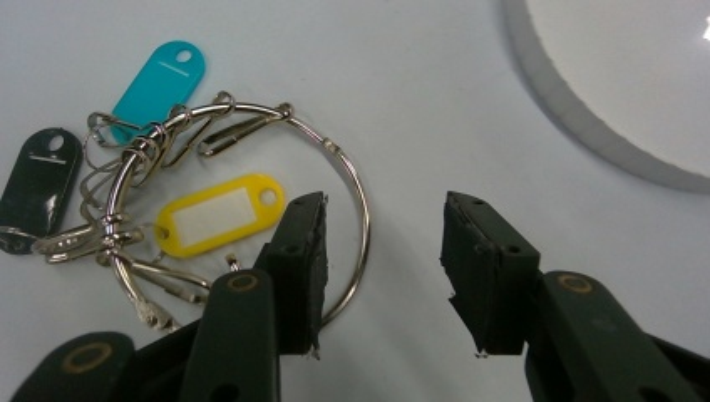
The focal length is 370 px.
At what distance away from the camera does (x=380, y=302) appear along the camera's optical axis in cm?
13.5

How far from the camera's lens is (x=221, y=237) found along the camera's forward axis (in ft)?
0.43

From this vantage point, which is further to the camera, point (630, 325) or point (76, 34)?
point (76, 34)

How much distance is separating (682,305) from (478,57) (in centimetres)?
12.7

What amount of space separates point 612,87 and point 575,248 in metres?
0.06

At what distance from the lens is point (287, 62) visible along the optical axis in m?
0.15

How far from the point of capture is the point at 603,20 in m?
0.15

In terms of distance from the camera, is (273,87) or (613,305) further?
(273,87)

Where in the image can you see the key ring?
[355, 183]

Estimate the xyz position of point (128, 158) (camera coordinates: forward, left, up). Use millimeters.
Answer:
(119, 74, 14)

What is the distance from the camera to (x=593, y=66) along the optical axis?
14.2 centimetres

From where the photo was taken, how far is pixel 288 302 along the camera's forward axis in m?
0.07

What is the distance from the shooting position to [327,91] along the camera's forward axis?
147mm

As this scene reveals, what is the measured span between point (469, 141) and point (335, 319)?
0.09 meters

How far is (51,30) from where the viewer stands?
5.71 inches

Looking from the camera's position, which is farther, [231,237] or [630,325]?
[231,237]

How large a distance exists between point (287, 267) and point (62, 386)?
3.7 centimetres

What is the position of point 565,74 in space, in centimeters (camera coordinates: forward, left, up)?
(14.0, -8.2, 4.9)
